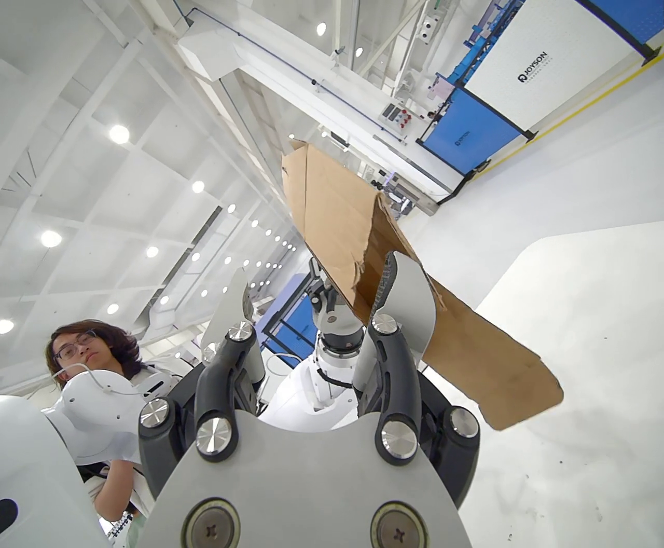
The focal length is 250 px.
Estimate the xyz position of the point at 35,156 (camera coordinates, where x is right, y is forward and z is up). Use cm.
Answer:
(-278.1, 235.3, 121.0)

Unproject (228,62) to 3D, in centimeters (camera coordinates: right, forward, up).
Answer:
(-98.9, 286.2, 256.5)

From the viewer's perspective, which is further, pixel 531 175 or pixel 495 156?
pixel 495 156

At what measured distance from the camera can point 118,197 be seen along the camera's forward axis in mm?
3372

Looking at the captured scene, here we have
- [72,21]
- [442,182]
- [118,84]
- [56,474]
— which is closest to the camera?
[56,474]

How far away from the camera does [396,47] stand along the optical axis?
13.491 ft

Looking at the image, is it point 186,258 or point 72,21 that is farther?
point 186,258

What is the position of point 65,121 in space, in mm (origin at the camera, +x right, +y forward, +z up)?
(-2515, 2397, 1591)

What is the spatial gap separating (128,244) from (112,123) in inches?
72.82

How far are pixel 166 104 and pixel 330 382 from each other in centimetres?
415.0

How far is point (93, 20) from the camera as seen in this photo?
2.061 metres

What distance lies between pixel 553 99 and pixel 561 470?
3.458 m

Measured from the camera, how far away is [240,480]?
0.053 metres

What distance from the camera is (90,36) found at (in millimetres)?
2117

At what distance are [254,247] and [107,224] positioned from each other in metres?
3.114

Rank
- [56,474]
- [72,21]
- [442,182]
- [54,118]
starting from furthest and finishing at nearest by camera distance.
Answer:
[442,182] > [54,118] > [72,21] > [56,474]

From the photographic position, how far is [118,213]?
3.496 metres

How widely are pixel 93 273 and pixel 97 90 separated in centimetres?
256.0

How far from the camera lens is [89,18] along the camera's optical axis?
203.2 centimetres

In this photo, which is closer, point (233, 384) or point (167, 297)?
point (233, 384)

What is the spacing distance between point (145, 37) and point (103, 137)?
1220 millimetres

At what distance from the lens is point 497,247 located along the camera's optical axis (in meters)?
1.964

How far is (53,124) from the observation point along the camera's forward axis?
233.2 centimetres
